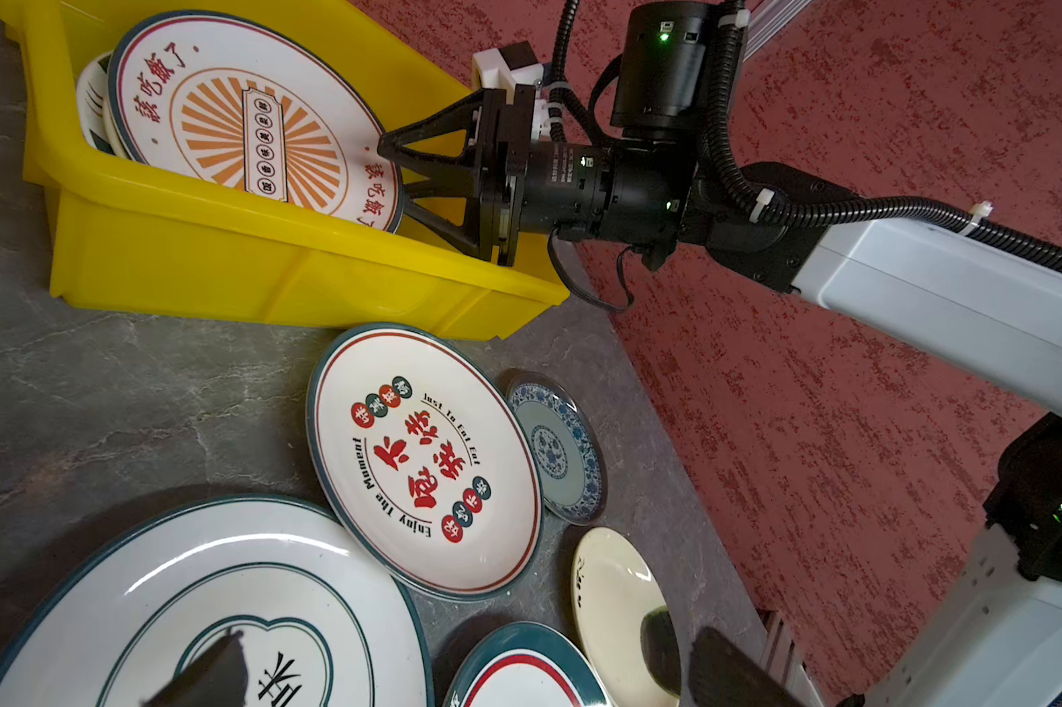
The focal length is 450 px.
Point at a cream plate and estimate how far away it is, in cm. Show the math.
Location: (421, 458)
Opposite edges: (322, 358), (527, 563)
Span in pixels = √((527 − 322)² + (563 − 358)²) = 290 px
Real span ≈ 19.1 cm
Distance = focal length × real span ÷ span in pixels = 450 × 19.1 ÷ 290 = 29.6 cm
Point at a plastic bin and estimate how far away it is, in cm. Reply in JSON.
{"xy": [166, 243], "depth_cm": 20.4}
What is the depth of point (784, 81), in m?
0.663
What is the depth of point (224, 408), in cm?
25.6
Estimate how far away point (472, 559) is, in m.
0.310
